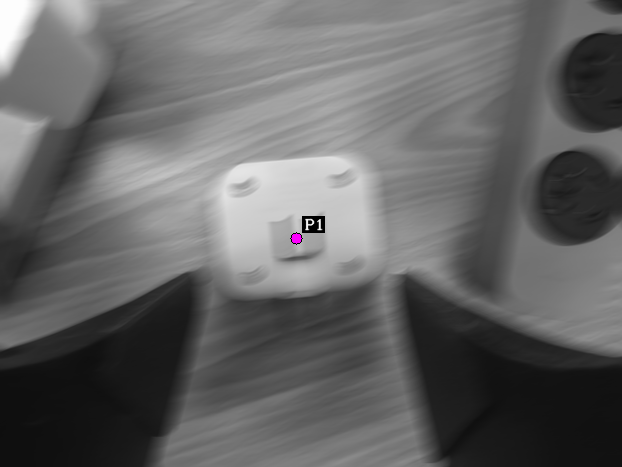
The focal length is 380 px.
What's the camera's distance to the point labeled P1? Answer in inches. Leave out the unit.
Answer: 6.0
